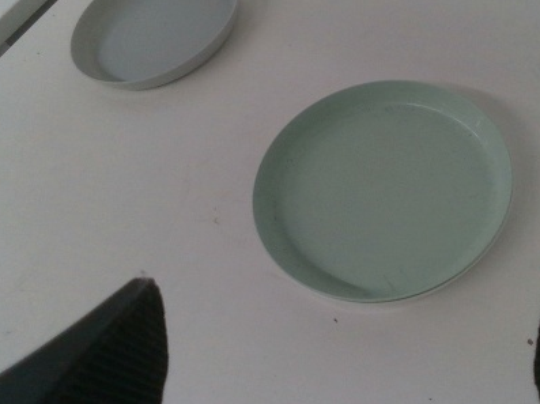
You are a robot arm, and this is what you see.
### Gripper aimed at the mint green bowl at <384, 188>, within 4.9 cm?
no

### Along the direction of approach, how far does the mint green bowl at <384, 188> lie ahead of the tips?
about 31.8 cm

